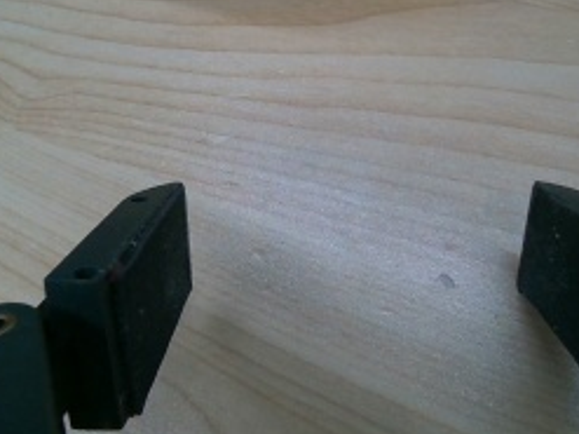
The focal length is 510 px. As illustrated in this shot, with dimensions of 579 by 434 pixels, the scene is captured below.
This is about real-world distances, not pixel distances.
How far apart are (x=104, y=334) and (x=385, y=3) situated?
124mm

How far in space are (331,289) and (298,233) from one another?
0.016 meters

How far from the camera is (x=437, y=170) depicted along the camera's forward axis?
0.390 feet

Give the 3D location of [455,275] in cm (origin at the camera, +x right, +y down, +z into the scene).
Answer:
(3.5, 1.2, 10.6)

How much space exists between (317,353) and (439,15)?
101mm

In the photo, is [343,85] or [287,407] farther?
[343,85]

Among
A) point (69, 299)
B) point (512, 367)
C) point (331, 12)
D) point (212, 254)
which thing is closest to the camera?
point (69, 299)

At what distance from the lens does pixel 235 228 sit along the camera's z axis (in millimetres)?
121

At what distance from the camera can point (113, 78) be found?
153 mm

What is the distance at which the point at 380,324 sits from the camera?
105 millimetres

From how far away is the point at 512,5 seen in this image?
139mm

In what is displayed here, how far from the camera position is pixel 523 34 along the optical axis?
0.439ft

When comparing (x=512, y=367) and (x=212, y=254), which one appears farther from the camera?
(x=212, y=254)

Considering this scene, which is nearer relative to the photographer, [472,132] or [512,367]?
[512,367]

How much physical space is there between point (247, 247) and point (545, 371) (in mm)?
66

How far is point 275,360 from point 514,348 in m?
0.047

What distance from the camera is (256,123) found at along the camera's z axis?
135 millimetres

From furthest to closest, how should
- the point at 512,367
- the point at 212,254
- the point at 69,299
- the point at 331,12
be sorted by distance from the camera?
the point at 331,12, the point at 212,254, the point at 512,367, the point at 69,299

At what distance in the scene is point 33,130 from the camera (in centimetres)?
14.9

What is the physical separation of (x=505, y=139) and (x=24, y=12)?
0.163 meters

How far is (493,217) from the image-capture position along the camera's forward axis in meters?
0.111

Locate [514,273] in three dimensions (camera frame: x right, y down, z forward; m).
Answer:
(0.047, 0.012, 0.104)

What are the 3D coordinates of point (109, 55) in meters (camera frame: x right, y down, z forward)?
(-0.056, -0.050, 0.158)
